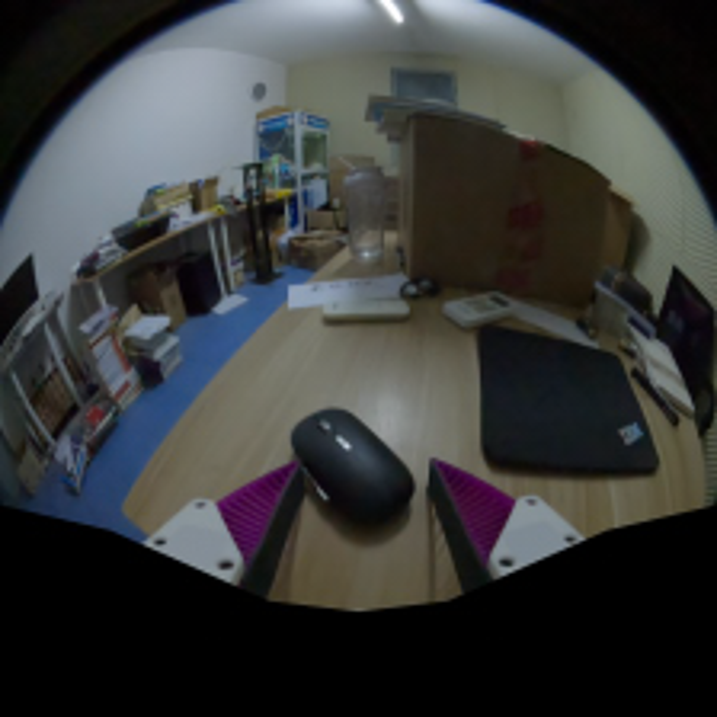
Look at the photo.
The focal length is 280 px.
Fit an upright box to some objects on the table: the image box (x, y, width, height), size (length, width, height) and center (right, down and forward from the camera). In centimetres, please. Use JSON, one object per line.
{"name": "black computer mouse", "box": [291, 410, 122, 112], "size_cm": [9.5, 5.3, 3.3], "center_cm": [-0.7, 7.5, 18.6]}

